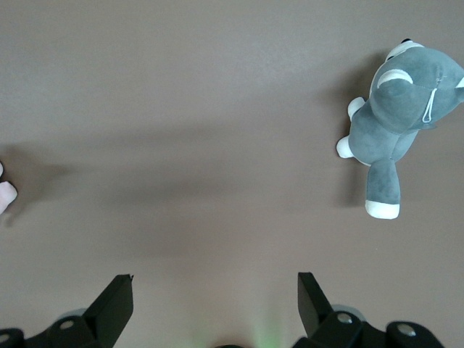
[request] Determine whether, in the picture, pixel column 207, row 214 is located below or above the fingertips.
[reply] above
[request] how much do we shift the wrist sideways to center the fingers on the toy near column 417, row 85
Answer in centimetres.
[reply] right 25.1
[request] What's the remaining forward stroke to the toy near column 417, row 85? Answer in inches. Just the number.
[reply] 8.4
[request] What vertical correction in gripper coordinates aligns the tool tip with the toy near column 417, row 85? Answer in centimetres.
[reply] up 15.2
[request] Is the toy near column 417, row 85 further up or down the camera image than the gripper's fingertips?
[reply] up
